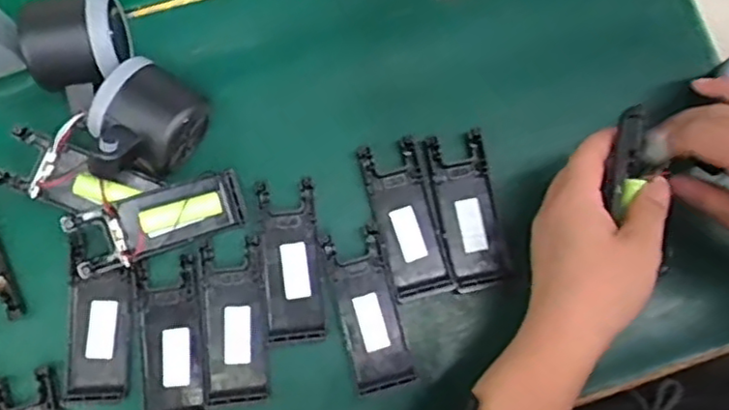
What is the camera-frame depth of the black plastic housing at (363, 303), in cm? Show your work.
Edges: (328, 234), (372, 392)
Real size across the view ~ 10.3 cm
Size in the image = sqrt((372 - 328)**2 + (392 - 234)**2) = 164 px
Focal length ~ 650 px
Distance = focal length * real size / size in the image = 650 * 10.3 / 164 = 40.8 cm
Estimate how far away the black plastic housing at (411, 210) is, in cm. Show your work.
Edges: (366, 146), (409, 300)
Real size across the view ~ 10.4 cm
Size in the image = sqrt((409 - 366)**2 + (300 - 146)**2) = 160 px
Distance = focal length * real size / size in the image = 650 * 10.4 / 160 = 42.2 cm
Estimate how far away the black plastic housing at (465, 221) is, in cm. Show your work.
Edges: (434, 136), (469, 292)
Real size across the view ~ 10.5 cm
Size in the image = sqrt((469 - 434)**2 + (292 - 136)**2) = 160 px
Distance = focal length * real size / size in the image = 650 * 10.5 / 160 = 42.7 cm
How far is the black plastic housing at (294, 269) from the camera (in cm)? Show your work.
Edges: (303, 178), (317, 337)
Real size across the view ~ 10.3 cm
Size in the image = sqrt((317 - 303)**2 + (337 - 178)**2) = 160 px
Distance = focal length * real size / size in the image = 650 * 10.3 / 160 = 41.8 cm
